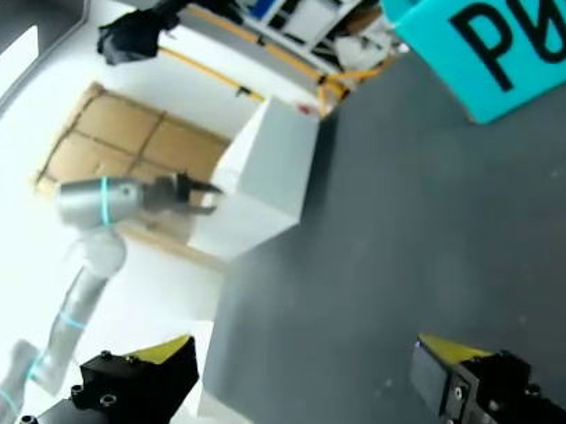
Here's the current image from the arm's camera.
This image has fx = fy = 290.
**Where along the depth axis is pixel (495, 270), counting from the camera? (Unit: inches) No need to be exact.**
approximately 8 in

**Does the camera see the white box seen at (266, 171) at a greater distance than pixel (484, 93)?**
yes

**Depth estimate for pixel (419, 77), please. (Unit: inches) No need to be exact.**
approximately 16 in

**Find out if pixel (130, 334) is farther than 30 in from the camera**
yes

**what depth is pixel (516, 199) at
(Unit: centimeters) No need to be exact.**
approximately 20 cm

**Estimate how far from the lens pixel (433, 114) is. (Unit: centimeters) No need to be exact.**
approximately 35 cm

